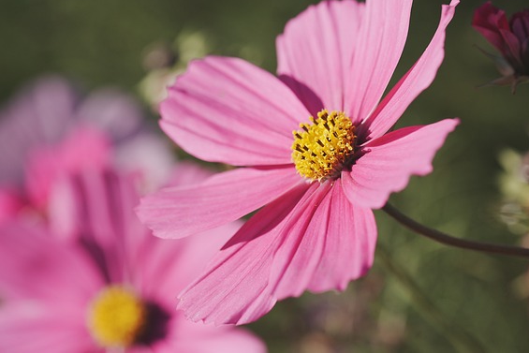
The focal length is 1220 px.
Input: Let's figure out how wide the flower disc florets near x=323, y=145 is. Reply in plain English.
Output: Best guess: 1.6 cm.
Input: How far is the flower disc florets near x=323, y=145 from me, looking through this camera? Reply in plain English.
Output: Its depth is about 25.4 cm.
